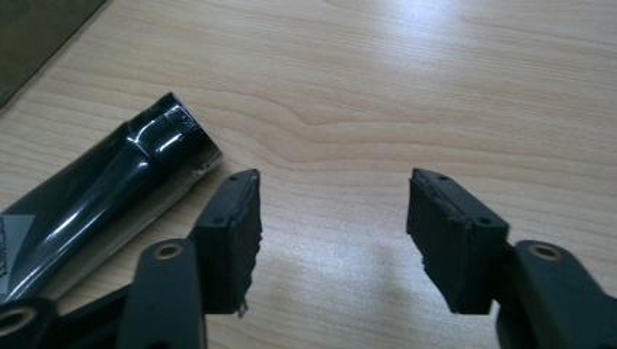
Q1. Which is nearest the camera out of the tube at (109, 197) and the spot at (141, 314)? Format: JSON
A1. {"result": "spot at (141, 314)"}

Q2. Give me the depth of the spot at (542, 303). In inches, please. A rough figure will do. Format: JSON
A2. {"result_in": 2}

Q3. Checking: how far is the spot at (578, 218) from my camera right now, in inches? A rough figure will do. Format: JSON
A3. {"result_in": 5}

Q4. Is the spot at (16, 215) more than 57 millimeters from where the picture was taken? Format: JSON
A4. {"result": true}

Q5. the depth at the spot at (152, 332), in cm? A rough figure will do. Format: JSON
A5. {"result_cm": 5}

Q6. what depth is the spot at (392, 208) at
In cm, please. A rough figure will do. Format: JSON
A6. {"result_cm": 15}

